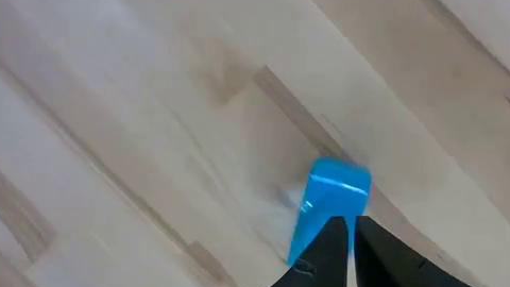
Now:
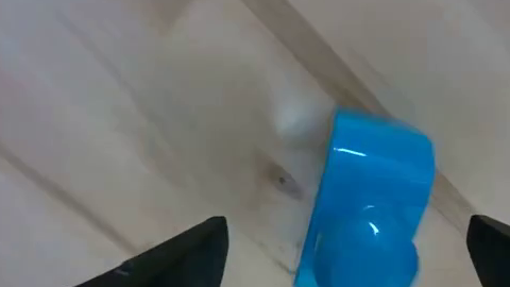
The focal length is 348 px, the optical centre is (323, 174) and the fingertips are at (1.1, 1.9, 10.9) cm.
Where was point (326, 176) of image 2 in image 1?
[306, 196]
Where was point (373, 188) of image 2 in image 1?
[334, 200]
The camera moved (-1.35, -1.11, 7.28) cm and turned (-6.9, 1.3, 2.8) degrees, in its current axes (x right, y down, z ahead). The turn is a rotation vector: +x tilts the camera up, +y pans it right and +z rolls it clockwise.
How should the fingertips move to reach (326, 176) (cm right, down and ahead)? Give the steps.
Same point in image 1: (306, 196)
Lens distortion: small
Without the rotation = (306, 196) rotated by (6.9, -1.3, -2.8) degrees = (298, 155)
Disparity in x = 298 − 326 = -28 px
Pixels from centre = 298 − 323 = -25 px
Depth = (focal length × move right − pixels from centre × move ahead) ÷ disparity = (348 × (-1.35) − (-25) × 7.28) ÷ (-28) = (-469.8 − (-182)) ÷ (-28) = -287.8 ÷ (-28) = 10.3 cm
Right of the camera = (x − centre x) × depth ÷ focal length = (326 − 323) × 10.3 ÷ 348 = 0.1 cm
Down from the camera = (y − centre y) × depth ÷ focal length = (176 − 174) × 10.3 ÷ 348 = 0.1 cm
Offset = (right, down, depth) − fingertips = (0.1, 0.1, 10.3) − (1.1, 1.9, 10.9) = (-1.0, -1.8, -0.6) cm
Between the fingers? no
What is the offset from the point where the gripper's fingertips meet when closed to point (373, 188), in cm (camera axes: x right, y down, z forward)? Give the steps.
Same point in image 1: (334, 200)
Lens distortion: small
Without the rotation = (334, 200) rotated by (6.9, -1.3, -2.8) degrees = (326, 158)
Disparity in x = 326 − 373 = -47 px
Pixels from centre = 326 − 323 = 3 px
Depth = (focal length × move right − pixels from centre × move ahead) ÷ disparity = (348 × (-1.35) − 3 × 7.28) ÷ (-47) = (-469.8 − 21.84) ÷ (-47) = -491.64 ÷ (-47) = 10.5 cm
Right of the camera = (x − centre x) × depth ÷ focal length = (373 − 323) × 10.5 ÷ 348 = 1.5 cm
Down from the camera = (y − centre y) × depth ÷ focal length = (188 − 174) × 10.5 ÷ 348 = 0.4 cm
Offset = (right, down, depth) − fingertips = (1.5, 0.4, 10.5) − (1.1, 1.9, 10.9) = (0.4, -1.5, -0.4) cm
Between the fingers? maybe
